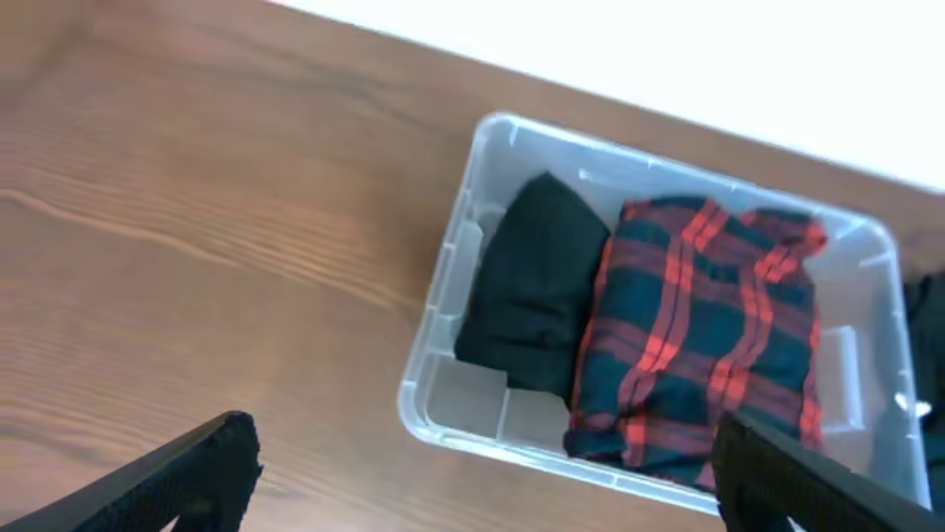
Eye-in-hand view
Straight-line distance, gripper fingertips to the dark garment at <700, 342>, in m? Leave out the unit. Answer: 0.351
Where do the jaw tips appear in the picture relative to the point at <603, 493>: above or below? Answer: above
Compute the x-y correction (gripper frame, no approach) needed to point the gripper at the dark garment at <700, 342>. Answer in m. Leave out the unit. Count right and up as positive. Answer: (0.185, -0.155)
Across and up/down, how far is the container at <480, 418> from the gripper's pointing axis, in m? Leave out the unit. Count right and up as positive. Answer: (0.005, -0.254)
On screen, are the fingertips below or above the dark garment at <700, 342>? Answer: below
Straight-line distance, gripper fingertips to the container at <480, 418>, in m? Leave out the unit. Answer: 0.371
